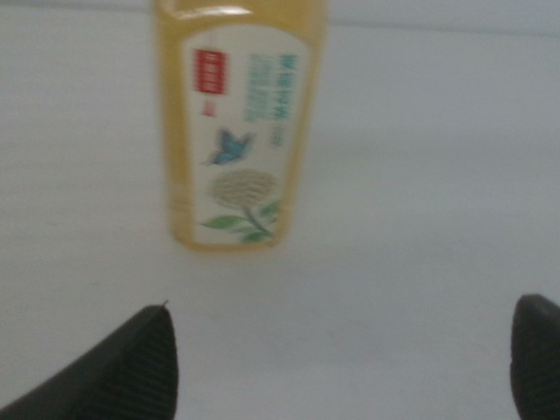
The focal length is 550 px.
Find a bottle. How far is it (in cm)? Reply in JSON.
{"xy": [239, 116], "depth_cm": 20.1}
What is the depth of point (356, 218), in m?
0.309
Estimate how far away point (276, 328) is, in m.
0.255
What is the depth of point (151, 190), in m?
0.295
